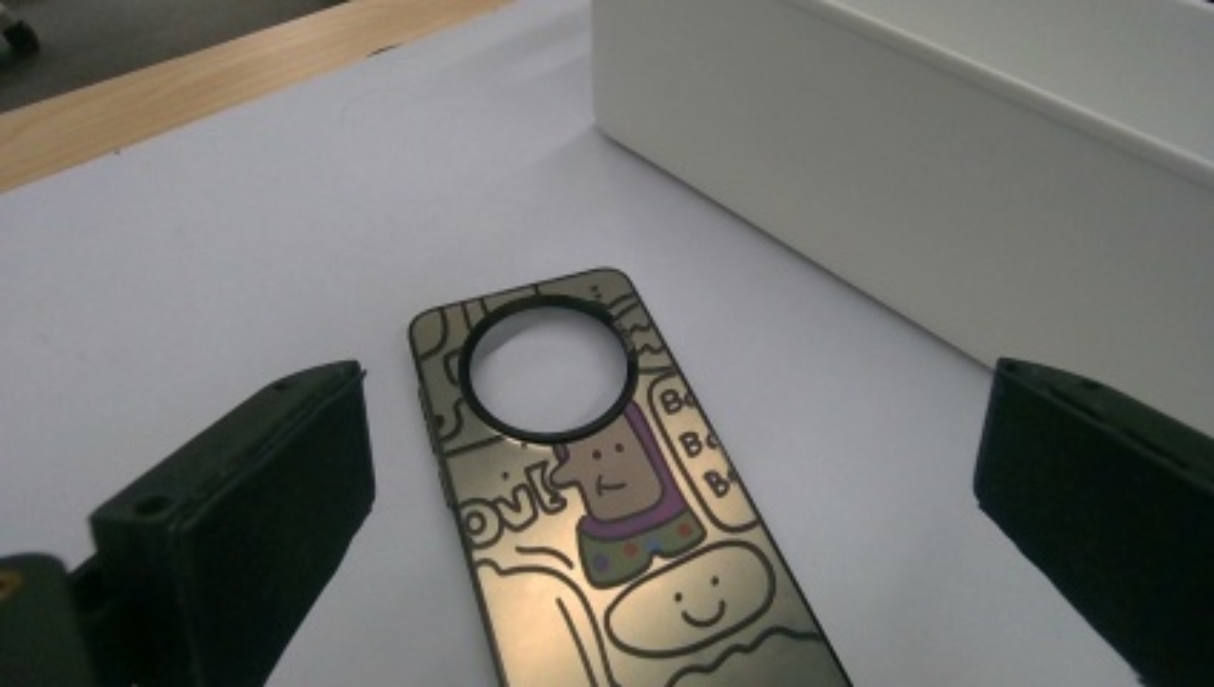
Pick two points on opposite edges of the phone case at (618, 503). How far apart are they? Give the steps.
Physical size ≈ 7.8 cm
Opposite edges: (465, 550), (733, 468)
Apparent size = √((733 - 465)² + (550 - 468)²) = 280 px
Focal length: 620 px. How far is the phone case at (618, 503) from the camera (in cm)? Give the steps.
Distance = focal length × physical size / apparent size = 620 × 7.8 / 280 = 17.3 cm
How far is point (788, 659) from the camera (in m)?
0.151
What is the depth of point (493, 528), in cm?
16.6
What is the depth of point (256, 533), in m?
0.062
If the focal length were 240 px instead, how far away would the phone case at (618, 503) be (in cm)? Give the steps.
Distance = focal length × physical size / apparent size = 240 × 7.8 / 280 = 6.7 cm
